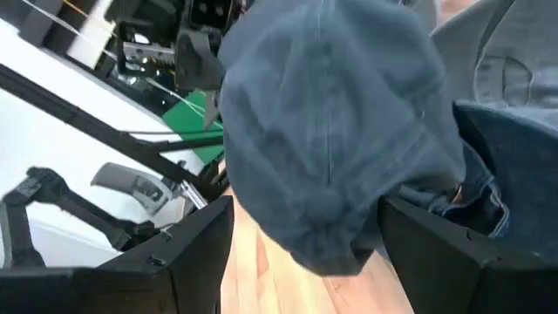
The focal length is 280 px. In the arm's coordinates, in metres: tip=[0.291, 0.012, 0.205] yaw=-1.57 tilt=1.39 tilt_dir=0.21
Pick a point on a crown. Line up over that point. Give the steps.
Crown: at (331, 149)
Going straight down, the gripper lands at: (327, 216)
Error right in the picture ~ 0.017 m
Error up in the picture ~ 0.016 m
Picture right, in the arm's axes = (cos(yaw), sin(yaw)) = (cos(-1.57), sin(-1.57)) = (0.001, -1.000)
Picture up, in the arm's axes = (-sin(yaw), cos(yaw)) = (1.000, 0.001)
Move = error right * picture right + error up * picture up = 0.017 * (0.001, -1.000) + 0.016 * (1.000, 0.001) = (0.016, -0.017) m
Goal = tip + move = (0.291, 0.012) + (0.016, -0.017) = (0.307, -0.005) m
Length of the move = sqrt(0.016**2 + (-0.017)**2) = 0.023 m
Lined up already (within 0.02 m)? 0.023 >= 0.02, so no
